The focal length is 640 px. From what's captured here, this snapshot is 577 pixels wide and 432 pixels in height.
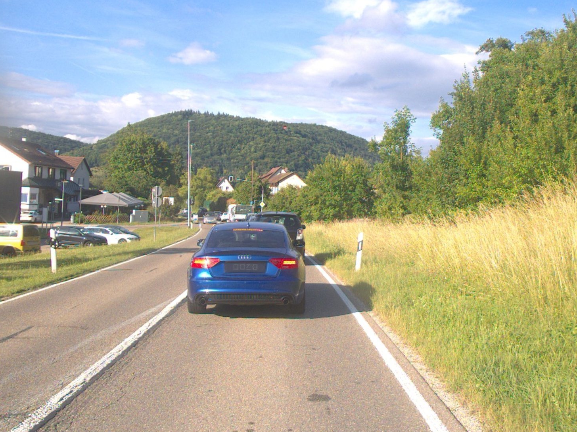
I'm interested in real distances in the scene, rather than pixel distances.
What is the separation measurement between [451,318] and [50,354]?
4.91 metres

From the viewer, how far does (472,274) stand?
12.3 meters

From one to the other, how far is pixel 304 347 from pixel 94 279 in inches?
350

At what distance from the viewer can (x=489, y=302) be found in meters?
9.60

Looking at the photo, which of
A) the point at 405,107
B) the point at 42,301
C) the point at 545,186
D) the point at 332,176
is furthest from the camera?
the point at 332,176

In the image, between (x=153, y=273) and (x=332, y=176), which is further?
(x=332, y=176)

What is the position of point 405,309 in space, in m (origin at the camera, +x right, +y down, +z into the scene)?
(1.73, 1.33, 9.45)

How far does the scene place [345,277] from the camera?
15303 millimetres

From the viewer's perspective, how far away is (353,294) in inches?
496

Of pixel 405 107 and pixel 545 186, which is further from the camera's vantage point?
pixel 405 107

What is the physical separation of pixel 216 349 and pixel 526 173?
40.7 ft

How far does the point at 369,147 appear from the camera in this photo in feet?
173

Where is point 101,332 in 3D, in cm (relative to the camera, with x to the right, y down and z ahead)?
(-241, 144, 835)

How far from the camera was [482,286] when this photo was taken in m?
11.1

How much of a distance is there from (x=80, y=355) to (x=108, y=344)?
1.93 feet

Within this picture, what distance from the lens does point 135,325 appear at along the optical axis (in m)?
8.84

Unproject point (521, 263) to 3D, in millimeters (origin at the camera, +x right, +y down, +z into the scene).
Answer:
(3569, 703, 9716)

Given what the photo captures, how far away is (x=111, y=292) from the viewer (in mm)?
12681

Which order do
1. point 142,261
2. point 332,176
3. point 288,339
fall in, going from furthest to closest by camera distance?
point 332,176
point 142,261
point 288,339

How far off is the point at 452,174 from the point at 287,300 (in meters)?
15.9

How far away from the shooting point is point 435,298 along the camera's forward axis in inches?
381

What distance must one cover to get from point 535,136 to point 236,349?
487 inches

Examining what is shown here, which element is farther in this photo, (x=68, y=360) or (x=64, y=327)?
(x=64, y=327)
